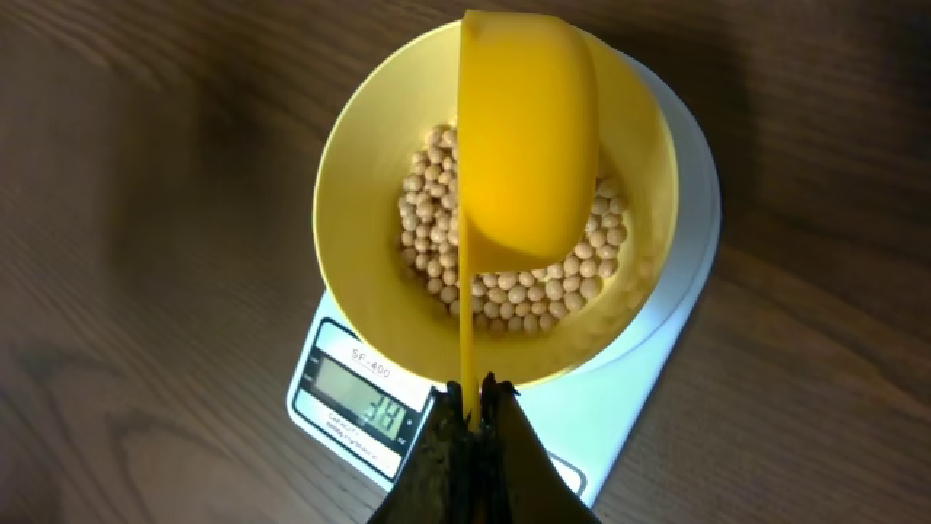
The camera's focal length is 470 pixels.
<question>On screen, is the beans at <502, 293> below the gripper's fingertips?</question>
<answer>No.</answer>
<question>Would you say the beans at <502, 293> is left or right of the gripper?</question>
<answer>Right.</answer>
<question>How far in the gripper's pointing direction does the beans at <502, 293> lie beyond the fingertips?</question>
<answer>87 mm.</answer>
